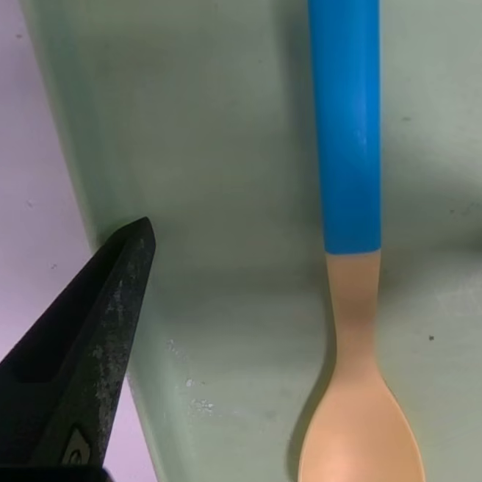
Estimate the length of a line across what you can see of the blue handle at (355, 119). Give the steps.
Physical size ≈ 1.4 cm
Endpoints: (316, 120), (379, 119)
Apparent size = sqrt((379 - 316)^2 + (120 - 119)^2) = 63 px
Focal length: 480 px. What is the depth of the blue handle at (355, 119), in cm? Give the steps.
Depth = focal length * physical size / apparent size = 480 * 1.4 / 63 = 10.7 cm
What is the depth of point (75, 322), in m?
0.09
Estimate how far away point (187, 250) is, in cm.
13.2
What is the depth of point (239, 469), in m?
0.16
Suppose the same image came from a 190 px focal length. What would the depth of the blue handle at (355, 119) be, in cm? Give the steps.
Depth = focal length * physical size / apparent size = 190 * 1.4 / 63 = 4.2 cm
